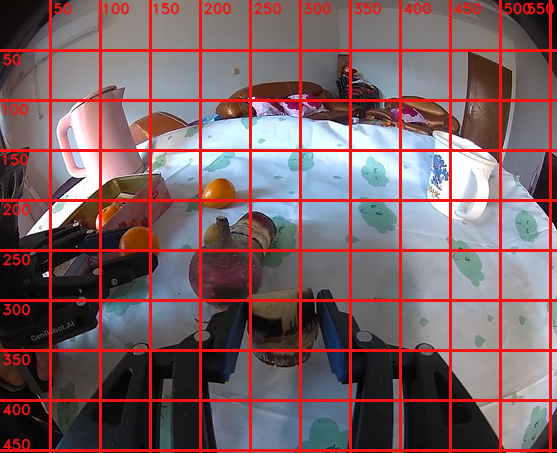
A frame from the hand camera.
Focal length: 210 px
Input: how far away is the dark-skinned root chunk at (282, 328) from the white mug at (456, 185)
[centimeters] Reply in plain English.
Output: Just about 25.5 cm.
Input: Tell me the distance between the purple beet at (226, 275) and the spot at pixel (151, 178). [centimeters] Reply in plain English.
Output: Looks like 23.2 cm.
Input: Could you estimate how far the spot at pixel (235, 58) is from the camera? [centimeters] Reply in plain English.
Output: Looks like 205.0 cm.
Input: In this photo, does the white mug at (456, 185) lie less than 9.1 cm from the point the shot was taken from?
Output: No
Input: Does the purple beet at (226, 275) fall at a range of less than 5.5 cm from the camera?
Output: No
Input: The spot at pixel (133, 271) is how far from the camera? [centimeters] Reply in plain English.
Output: 11.9 cm or so.
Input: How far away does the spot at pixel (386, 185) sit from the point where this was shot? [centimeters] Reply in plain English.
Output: It's 27.4 cm away.
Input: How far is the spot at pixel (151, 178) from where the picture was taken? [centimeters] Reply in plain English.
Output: 26.0 cm.
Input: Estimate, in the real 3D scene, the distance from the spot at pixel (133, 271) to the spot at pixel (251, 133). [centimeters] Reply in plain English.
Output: Estimated: 33.5 cm.
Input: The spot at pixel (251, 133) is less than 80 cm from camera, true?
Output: Yes
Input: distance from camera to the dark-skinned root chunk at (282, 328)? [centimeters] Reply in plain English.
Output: 9.2 cm, roughly.
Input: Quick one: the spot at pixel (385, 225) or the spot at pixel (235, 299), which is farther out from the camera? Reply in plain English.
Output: The spot at pixel (385, 225), it's more distant.
